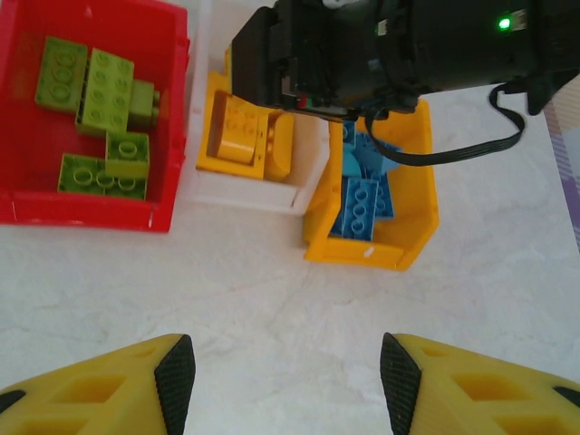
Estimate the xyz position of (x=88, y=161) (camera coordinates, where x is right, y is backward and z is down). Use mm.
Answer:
(-156, -281, -45)

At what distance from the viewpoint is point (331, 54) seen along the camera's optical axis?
200mm

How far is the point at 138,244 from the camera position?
12.00 inches

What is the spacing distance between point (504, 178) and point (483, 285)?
0.181m

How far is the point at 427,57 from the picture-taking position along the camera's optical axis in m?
0.165

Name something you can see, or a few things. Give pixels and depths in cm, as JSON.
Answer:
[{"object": "desk", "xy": [272, 290], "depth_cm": 34.4}]

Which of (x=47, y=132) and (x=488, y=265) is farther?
(x=488, y=265)

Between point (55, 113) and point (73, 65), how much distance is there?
4.4 cm

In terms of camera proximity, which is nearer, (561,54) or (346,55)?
(561,54)

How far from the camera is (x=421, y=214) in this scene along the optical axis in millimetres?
354

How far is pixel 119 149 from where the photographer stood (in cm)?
27.5

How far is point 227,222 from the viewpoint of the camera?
0.342 meters

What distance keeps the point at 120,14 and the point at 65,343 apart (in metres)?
0.260

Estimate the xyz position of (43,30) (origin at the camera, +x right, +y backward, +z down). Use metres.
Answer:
(-0.196, -0.286, -0.153)

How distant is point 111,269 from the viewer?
292 mm

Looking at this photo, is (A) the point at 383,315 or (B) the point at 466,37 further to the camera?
(A) the point at 383,315

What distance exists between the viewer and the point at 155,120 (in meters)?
0.310

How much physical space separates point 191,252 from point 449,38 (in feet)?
0.832
